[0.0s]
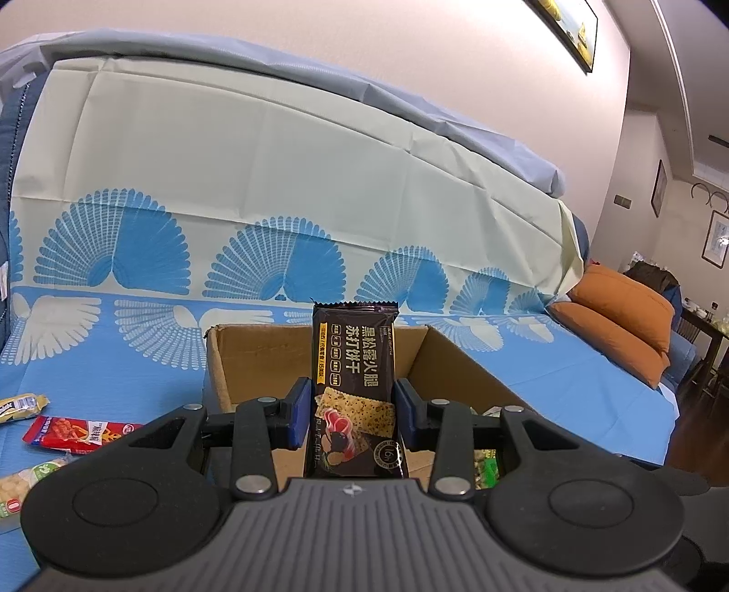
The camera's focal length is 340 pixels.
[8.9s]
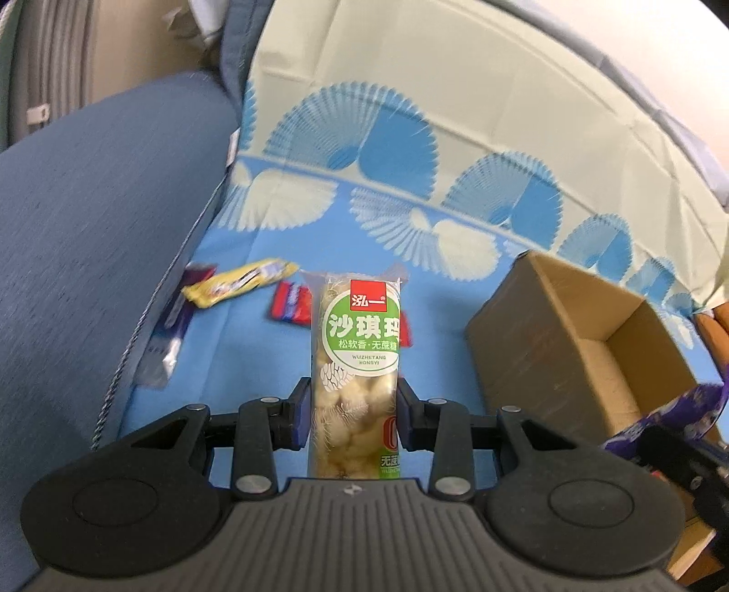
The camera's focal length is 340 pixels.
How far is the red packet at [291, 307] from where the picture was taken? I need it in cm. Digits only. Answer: 32.7
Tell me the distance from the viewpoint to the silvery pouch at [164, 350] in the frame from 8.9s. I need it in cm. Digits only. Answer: 25.8
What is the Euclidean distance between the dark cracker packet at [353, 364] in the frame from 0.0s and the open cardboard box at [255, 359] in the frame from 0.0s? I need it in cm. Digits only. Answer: 20.9
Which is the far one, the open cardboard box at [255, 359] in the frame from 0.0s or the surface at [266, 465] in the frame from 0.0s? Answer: open cardboard box at [255, 359] in the frame from 0.0s
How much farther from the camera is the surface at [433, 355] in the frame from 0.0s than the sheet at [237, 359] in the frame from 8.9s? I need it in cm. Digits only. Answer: 14.6
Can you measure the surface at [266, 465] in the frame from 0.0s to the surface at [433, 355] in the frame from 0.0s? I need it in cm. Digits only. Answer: 38.2
